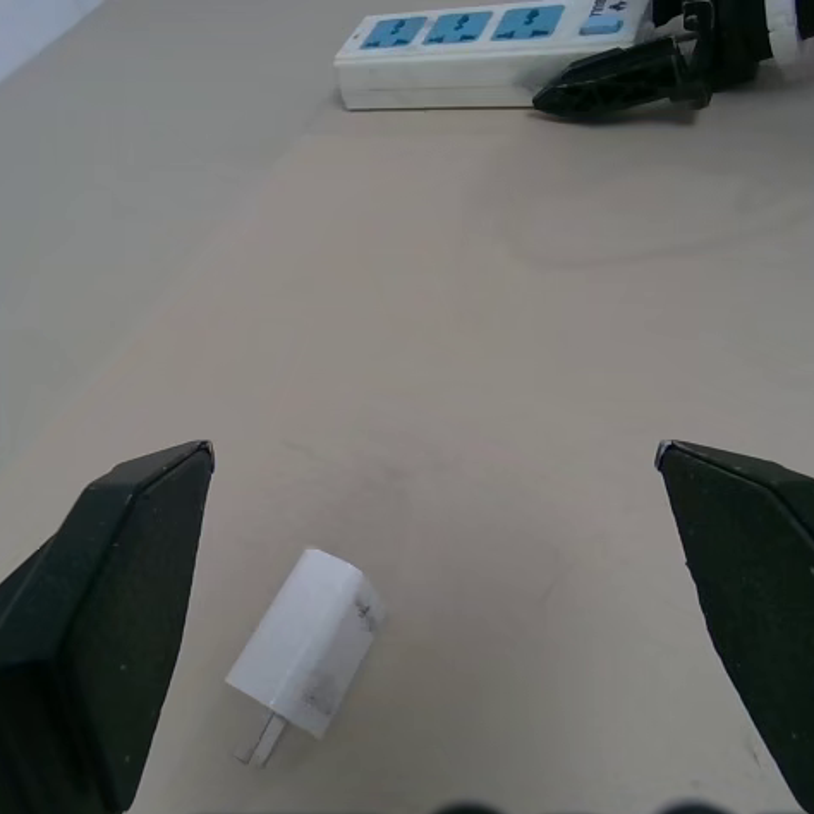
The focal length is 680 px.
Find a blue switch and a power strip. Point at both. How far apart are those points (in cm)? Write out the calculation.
Blue switch: at (455, 26), depth ≈ 37.9 cm
Power strip: at (481, 55), depth ≈ 36.0 cm
Gap across the image ≈ 2.9 cm
Depth gap = 37.9 − 36.0 = 1.9 cm
Distance = √(gap across the image² + depth gap²) = √(2.9² + 1.9²) = 3.5 cm
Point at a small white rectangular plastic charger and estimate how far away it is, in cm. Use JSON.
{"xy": [303, 656], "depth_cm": 17.8}
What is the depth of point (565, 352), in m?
0.26
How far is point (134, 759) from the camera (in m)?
0.07
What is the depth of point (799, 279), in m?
0.25
